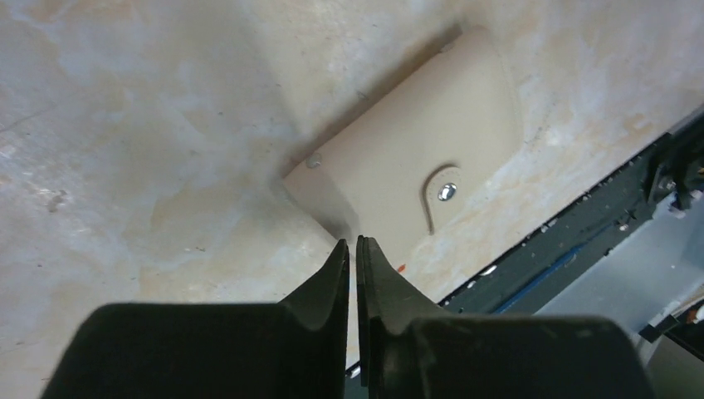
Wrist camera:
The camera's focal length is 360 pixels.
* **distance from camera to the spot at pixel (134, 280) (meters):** 0.142
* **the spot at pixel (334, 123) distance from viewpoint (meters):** 0.150
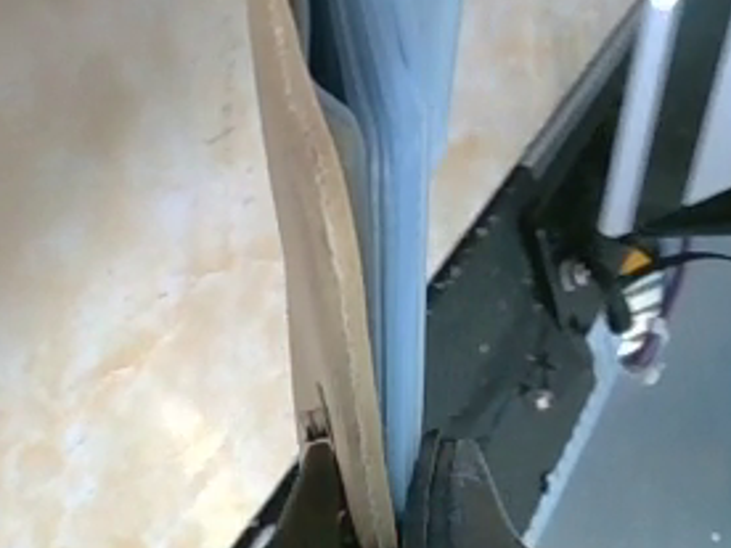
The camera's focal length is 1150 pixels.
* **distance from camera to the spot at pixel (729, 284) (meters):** 0.709
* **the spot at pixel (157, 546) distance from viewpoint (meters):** 0.273
